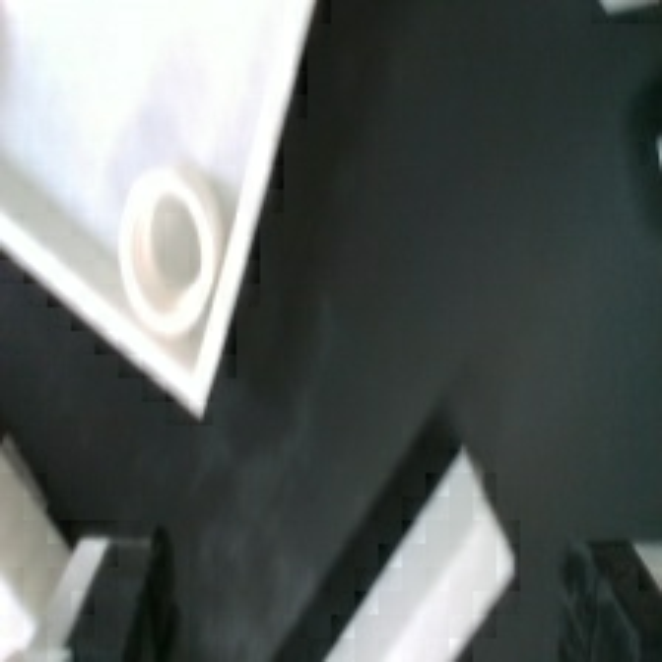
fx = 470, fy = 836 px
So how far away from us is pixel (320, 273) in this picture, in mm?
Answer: About 202 millimetres.
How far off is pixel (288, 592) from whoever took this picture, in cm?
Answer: I'd say 22.2 centimetres.
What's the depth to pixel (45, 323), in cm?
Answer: 19.8 centimetres from the camera.
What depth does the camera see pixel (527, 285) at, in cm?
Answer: The camera is 20.8 centimetres from pixel (527, 285).
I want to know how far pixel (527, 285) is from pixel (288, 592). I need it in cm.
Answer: Looks like 13.6 centimetres.
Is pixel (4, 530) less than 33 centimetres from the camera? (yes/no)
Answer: Yes
